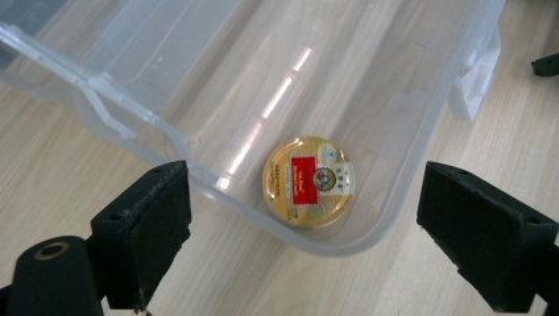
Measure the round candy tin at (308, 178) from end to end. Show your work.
True size ~ 6.8 cm
Opposite edges: (308, 137), (308, 227)
Size in pixels = 227 - 137 = 90 px
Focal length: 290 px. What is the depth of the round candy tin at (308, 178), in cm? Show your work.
Depth = focal length * true size / size in pixels = 290 * 6.8 / 90 = 21.9 cm
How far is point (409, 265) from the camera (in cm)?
21.9
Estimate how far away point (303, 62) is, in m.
0.277
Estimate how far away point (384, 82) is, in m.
0.267
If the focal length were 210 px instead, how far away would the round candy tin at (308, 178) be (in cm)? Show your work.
Depth = focal length * true size / size in pixels = 210 * 6.8 / 90 = 15.9 cm
